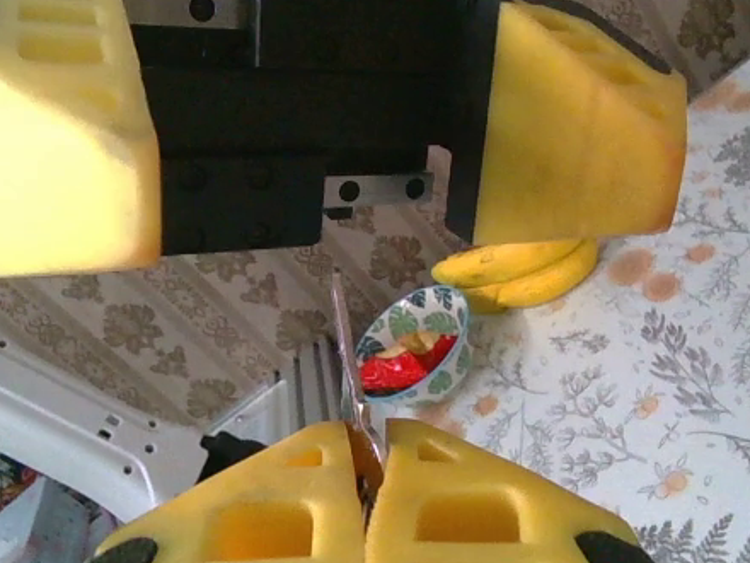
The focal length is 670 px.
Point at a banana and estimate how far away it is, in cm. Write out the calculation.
Pixel: (490, 265)
Edge pixels: (434, 276), (574, 249)
Apparent span = sqrt((574 - 434)^2 + (276 - 249)^2) = 143 px
True span ≈ 13.3 cm
Distance = focal length * true span / apparent span = 670 * 13.3 / 143 = 62.3 cm
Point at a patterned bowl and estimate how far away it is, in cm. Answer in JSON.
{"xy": [437, 307], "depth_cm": 60.7}
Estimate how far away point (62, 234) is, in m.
0.082
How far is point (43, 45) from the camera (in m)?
0.089
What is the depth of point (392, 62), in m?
0.151
